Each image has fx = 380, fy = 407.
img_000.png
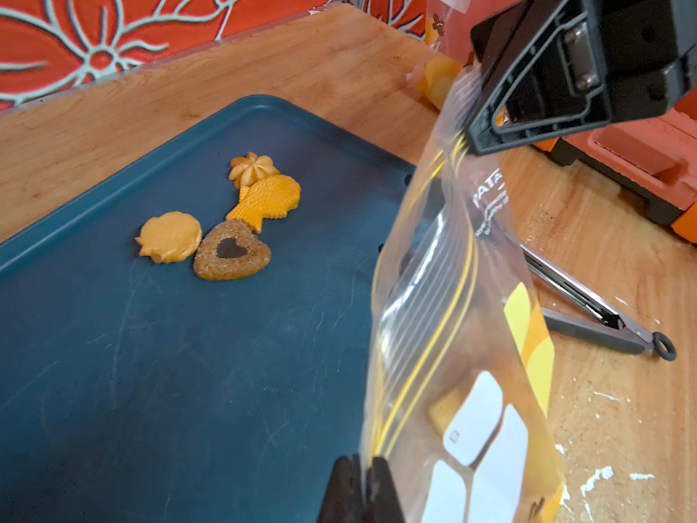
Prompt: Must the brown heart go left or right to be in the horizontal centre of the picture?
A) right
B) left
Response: A

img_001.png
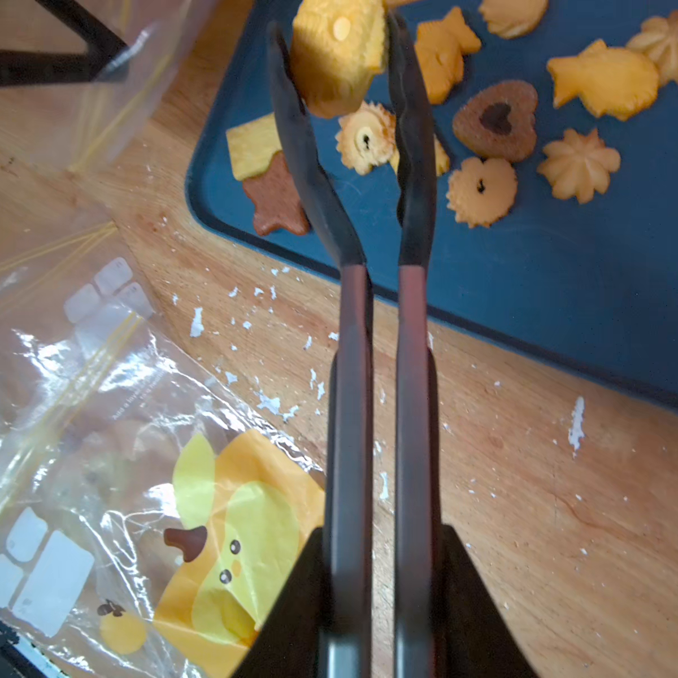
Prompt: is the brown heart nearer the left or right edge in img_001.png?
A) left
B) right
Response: B

